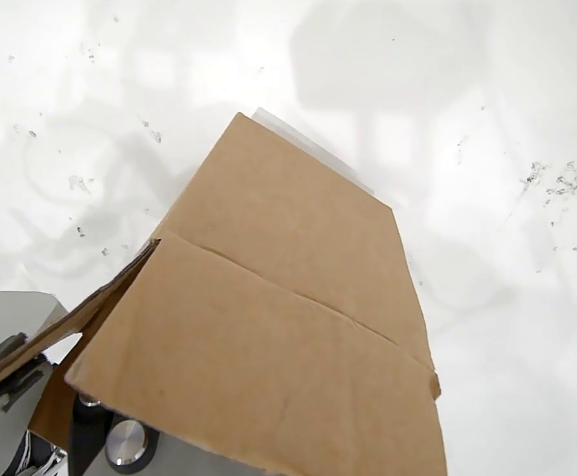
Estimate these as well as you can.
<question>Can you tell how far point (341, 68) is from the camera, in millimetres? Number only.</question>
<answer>135</answer>
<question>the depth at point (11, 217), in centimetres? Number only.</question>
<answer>19.2</answer>
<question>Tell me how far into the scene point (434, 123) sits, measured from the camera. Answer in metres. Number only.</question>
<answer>0.141</answer>
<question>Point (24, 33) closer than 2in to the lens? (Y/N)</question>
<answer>N</answer>
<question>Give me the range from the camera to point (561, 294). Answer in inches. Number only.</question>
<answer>6.6</answer>
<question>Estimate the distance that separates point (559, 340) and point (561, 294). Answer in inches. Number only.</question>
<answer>1.2</answer>
